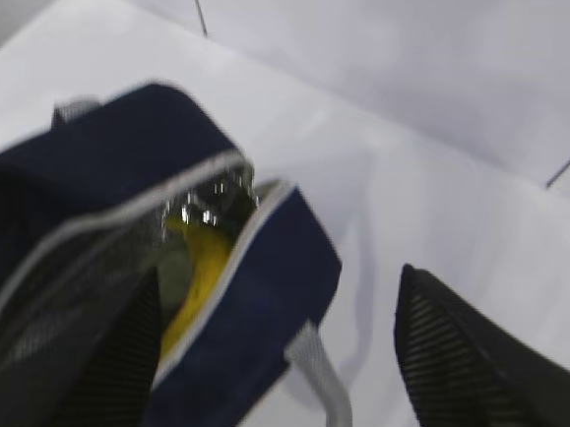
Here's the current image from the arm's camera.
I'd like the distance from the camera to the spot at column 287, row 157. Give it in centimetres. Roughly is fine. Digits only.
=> 52
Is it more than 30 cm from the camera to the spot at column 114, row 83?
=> Yes
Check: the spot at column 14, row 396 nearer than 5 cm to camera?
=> No
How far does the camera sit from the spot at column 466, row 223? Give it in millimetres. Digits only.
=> 470
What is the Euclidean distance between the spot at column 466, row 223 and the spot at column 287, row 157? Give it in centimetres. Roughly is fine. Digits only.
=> 19
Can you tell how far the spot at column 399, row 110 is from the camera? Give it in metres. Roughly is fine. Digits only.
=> 0.47
